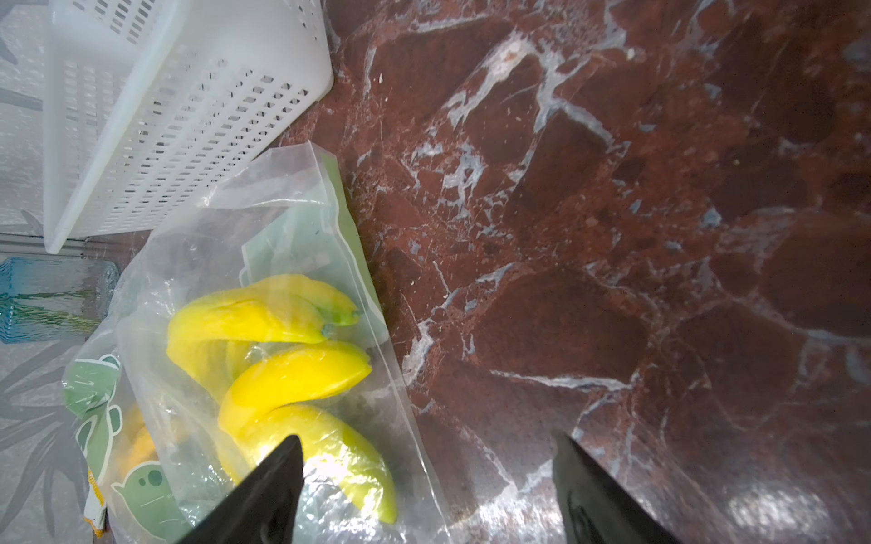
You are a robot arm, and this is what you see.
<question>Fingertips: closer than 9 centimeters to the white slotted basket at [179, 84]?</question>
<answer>no</answer>
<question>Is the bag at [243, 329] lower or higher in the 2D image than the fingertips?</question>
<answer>higher</answer>
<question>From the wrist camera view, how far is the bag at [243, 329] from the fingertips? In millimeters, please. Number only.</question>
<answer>139</answer>
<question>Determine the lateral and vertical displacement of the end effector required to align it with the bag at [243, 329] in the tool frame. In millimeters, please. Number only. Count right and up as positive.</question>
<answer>(-109, -20)</answer>
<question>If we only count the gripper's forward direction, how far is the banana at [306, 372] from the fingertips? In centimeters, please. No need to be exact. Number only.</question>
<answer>7</answer>
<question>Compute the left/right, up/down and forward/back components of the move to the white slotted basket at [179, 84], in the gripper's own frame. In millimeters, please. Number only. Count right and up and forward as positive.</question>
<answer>(-133, 100, 125)</answer>
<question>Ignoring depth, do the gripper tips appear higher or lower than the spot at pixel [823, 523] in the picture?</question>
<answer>higher</answer>
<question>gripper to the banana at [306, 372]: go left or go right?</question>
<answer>left</answer>
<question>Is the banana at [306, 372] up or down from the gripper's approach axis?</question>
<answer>down</answer>
